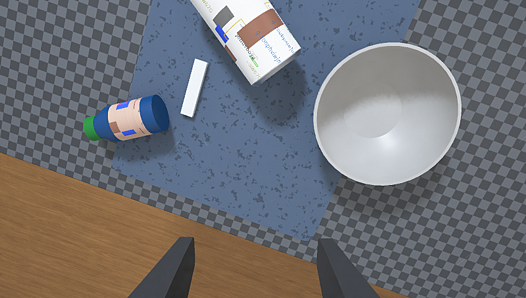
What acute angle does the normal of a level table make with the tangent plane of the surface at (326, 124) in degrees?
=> Approximately 41°.
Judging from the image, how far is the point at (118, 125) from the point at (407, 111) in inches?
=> Approximately 13.2 in.
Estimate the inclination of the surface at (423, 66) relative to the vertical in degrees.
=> Approximately 26°.
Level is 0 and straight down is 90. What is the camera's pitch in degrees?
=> Approximately 75°.
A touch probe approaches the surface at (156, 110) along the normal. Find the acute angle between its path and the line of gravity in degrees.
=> Approximately 90°.
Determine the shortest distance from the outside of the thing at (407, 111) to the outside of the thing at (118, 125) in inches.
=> Approximately 6.9 in.
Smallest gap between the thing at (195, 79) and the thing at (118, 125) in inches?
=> Approximately 0.7 in.
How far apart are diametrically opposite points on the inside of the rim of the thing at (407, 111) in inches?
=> Approximately 5.6 in.
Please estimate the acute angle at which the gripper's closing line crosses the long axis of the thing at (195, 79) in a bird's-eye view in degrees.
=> Approximately 73°.
